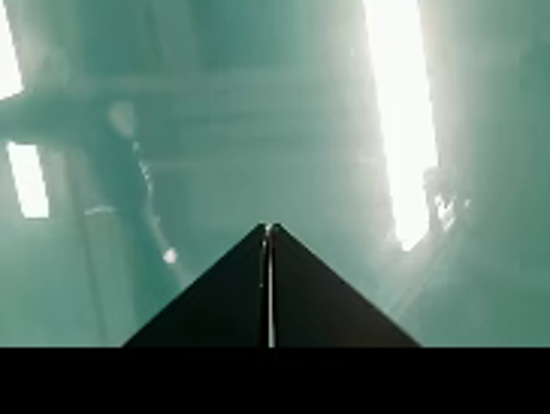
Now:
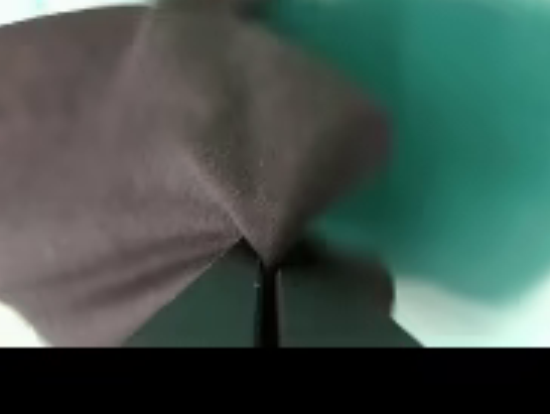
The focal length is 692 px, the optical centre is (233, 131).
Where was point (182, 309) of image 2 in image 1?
on the gripper
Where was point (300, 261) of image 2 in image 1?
on the gripper
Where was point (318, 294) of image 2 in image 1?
on the gripper
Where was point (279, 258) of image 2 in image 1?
on the gripper
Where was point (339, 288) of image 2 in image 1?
on the gripper
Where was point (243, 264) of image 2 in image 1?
on the gripper
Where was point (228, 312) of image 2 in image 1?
on the gripper
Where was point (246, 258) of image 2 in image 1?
on the gripper
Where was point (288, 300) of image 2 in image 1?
on the gripper
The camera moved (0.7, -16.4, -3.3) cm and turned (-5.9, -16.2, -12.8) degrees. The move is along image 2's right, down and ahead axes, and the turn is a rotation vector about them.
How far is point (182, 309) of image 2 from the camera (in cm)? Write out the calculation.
Same point in image 1: it moves with the camera, so can't triangulate
Depth by eye ≈ 11.9 cm
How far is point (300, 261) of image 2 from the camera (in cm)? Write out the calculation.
Same point in image 1: it moves with the camera, so can't triangulate
Depth by eye ≈ 14.2 cm
